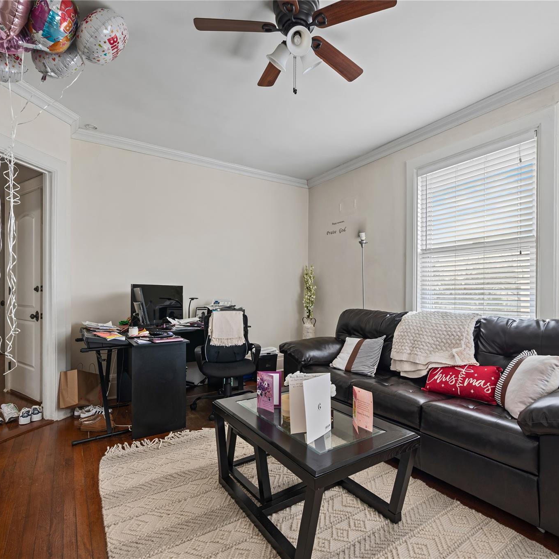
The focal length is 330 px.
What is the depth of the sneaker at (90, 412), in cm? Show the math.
Edges: (74, 414), (103, 408)
Actual span across the line of sight ≈ 26.7 cm
Span in the image = √((103 − 74)² + (414 − 408)²) = 30 px
Depth = focal length × actual span ÷ span in the image = 330 × 26.7 ÷ 30 = 293.7 cm
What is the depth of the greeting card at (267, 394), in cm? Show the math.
Edges: (270, 371), (269, 411)
Actual span across the line of sight ≈ 21.5 cm
Span in the image = √((270 − 269)² + (411 − 371)²) = 40 px
Depth = focal length × actual span ÷ span in the image = 330 × 21.5 ÷ 40 = 177.4 cm
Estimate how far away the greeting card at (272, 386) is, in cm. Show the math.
Edges: (267, 371), (267, 409)
Actual span across the line of sight ≈ 21.1 cm
Span in the image = 409 − 371 = 38 px
Depth = focal length × actual span ÷ span in the image = 330 × 21.1 ÷ 38 = 183.2 cm
